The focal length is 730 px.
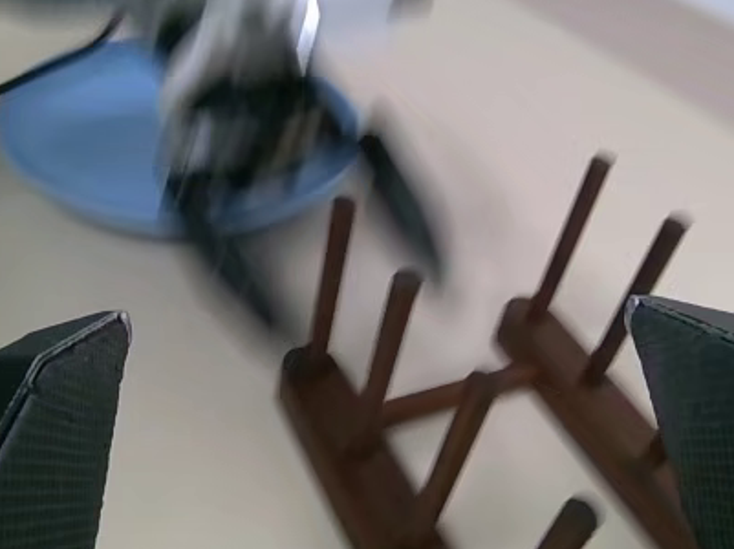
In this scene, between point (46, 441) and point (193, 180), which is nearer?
point (46, 441)

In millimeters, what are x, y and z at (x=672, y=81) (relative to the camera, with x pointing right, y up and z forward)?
(230, 146, 562)

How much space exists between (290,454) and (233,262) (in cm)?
7.5

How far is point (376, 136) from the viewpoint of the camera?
12.62 inches

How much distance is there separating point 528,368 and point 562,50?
0.361 meters

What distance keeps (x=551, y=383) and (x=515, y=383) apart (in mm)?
14

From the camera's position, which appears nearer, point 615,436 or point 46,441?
point 46,441

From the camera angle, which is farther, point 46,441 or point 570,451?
point 570,451

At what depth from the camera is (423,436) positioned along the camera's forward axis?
0.267 m

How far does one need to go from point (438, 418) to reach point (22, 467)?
0.221 metres

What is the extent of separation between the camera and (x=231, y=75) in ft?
0.846

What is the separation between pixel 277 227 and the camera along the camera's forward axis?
1.095 feet

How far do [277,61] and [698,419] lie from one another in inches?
8.16

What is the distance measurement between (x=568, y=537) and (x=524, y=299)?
0.177m

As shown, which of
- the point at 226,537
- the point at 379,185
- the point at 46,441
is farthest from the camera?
the point at 379,185

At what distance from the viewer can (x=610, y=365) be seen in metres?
0.296

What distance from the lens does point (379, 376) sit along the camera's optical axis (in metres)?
0.246

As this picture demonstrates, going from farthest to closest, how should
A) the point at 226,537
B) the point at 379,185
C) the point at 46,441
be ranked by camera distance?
1. the point at 379,185
2. the point at 226,537
3. the point at 46,441

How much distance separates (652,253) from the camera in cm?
27.2

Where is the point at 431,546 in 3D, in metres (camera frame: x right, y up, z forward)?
(0.020, -0.087, 0.231)

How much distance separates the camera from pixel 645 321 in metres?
0.103

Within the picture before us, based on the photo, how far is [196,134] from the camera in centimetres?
27.1

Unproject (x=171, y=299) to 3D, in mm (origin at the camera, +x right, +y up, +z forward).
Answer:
(-80, -10, 291)
